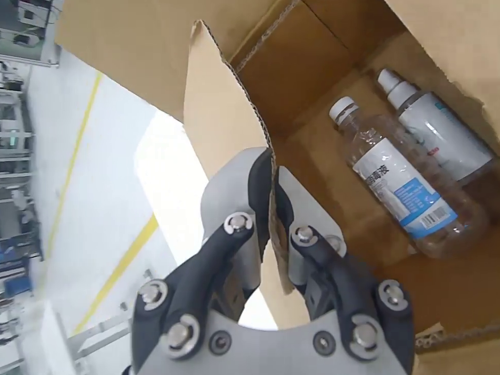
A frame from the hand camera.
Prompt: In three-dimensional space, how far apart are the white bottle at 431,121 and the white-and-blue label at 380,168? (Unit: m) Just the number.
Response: 0.063

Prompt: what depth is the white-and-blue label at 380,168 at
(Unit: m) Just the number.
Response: 0.240

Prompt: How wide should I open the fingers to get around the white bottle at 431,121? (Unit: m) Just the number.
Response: 0.040

